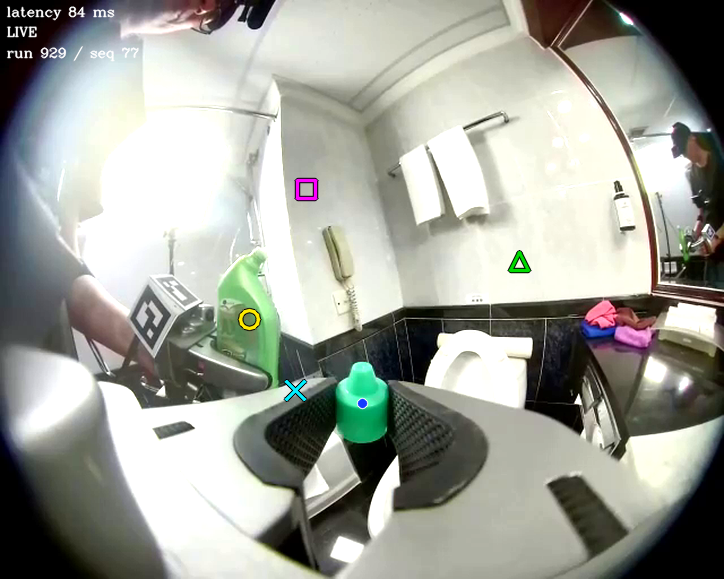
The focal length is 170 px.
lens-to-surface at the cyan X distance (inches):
3.1
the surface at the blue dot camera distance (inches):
3.4
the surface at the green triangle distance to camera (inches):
20.7
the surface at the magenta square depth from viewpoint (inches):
24.3
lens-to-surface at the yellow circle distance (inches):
7.0
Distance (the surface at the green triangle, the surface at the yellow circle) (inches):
32.5
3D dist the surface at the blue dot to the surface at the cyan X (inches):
1.5
